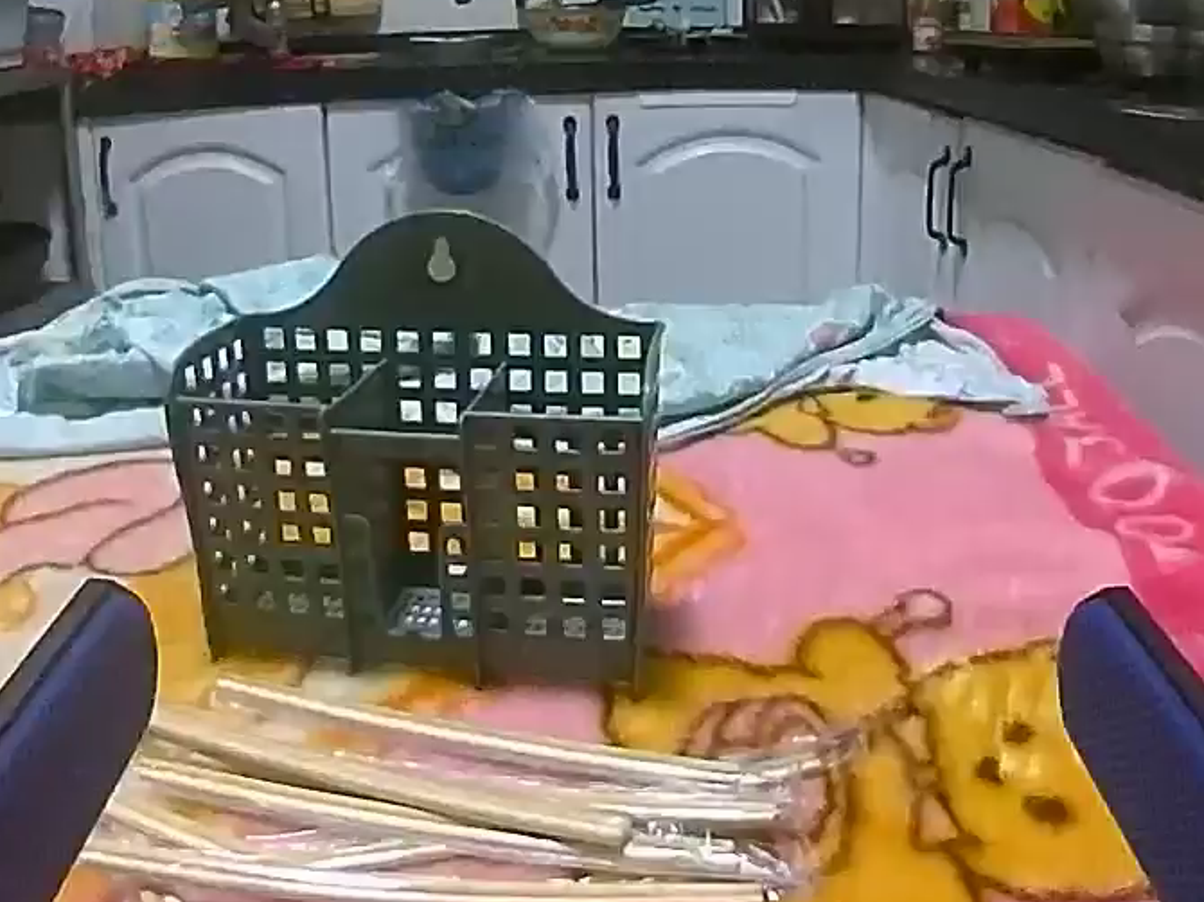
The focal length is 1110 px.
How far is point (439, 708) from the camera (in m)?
0.371
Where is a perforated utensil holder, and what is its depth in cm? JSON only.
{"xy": [414, 460], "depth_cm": 37.0}
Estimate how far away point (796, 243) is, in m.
1.674
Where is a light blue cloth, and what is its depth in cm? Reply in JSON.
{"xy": [83, 387], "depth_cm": 65.2}
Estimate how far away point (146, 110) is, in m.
1.632
